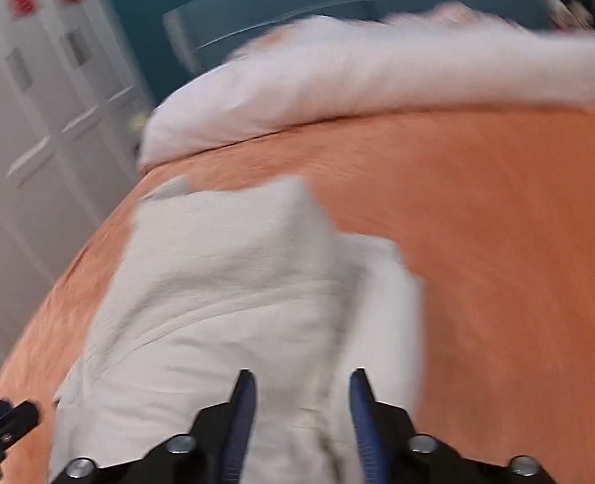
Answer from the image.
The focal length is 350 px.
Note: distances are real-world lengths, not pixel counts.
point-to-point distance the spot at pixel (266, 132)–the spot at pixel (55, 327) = 72.2 centimeters
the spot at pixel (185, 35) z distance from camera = 156.9 centimeters
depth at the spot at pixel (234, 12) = 147.7 centimeters
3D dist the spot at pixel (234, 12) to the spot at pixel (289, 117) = 107.5 centimeters
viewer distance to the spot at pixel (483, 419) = 23.0 centimeters
